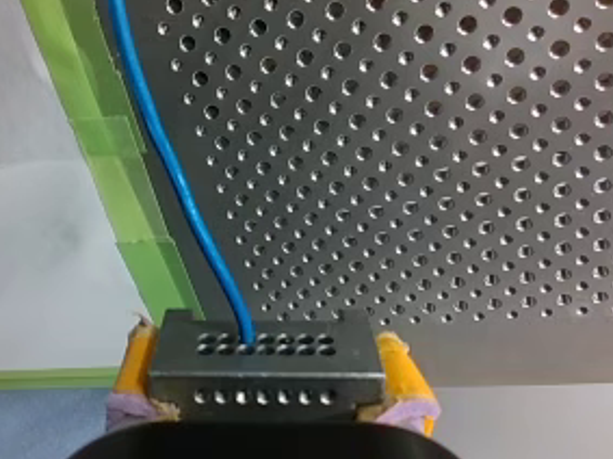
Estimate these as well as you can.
What's the z-distance of the surface at 351,1 from the camera (cm)? Digits only. -> 32.5
Estimate the distance between the camera and the green tape at 105,141. (in cm) Digits only. -> 39.4
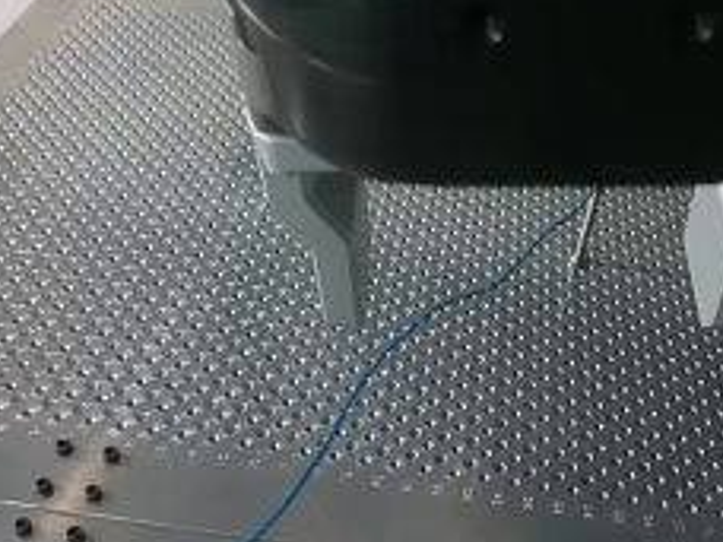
What's the z-distance of the surface at 502,419 from the camera (cm)? Digits only. -> 67.3
Estimate the distance between the camera and the surface at 87,39. (in cm) Digits only. -> 103.4
